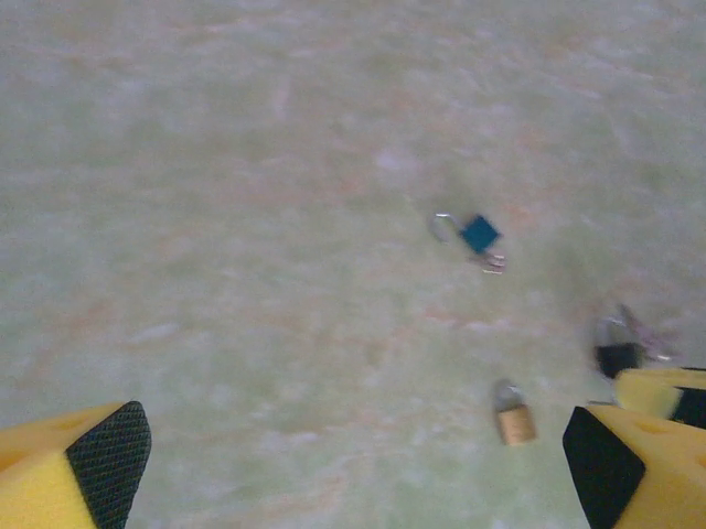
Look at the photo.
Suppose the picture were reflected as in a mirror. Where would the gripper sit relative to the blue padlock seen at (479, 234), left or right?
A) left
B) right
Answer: B)
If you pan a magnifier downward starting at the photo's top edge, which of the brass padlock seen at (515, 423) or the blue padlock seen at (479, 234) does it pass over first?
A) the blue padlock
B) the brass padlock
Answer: A)
